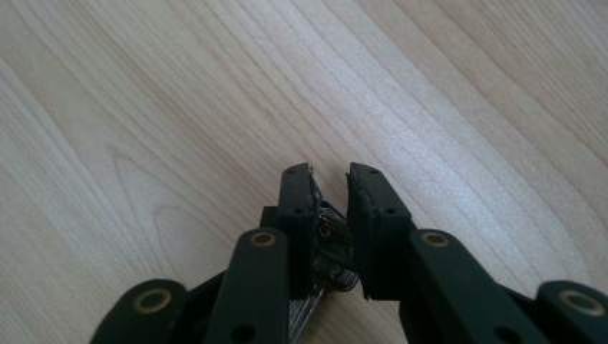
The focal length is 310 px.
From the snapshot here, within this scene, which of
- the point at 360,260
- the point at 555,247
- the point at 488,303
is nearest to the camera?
the point at 488,303

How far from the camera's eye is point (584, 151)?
0.112 metres

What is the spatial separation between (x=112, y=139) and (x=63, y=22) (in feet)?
0.175

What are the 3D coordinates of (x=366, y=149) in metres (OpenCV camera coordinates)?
(0.024, -0.008, 0.118)

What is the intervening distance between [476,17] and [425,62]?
0.082 ft

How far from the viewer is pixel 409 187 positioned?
0.117 meters

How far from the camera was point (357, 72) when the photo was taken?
0.119 meters

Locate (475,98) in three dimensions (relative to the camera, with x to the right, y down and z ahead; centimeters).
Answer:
(6.4, -2.7, 11.5)

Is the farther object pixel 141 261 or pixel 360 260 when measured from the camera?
pixel 141 261

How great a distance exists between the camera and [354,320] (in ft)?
0.388

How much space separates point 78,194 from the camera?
12.7cm

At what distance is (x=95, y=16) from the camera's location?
0.127m

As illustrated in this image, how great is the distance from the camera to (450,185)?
11.6 centimetres

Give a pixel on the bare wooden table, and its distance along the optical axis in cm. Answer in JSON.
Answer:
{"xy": [144, 108], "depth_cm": 12.5}

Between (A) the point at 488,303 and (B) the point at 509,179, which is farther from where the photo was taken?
(B) the point at 509,179

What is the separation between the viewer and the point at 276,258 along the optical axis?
6.4 centimetres

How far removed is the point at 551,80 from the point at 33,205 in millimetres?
209
